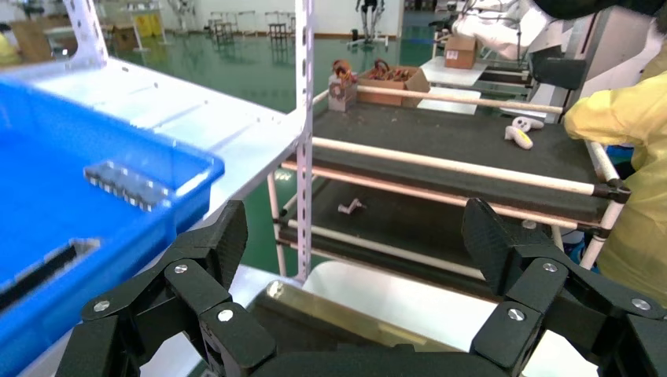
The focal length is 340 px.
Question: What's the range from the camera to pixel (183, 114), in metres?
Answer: 0.599 metres.

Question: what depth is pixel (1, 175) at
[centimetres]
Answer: 38.0 centimetres.

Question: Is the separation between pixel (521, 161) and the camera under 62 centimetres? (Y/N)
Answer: N.

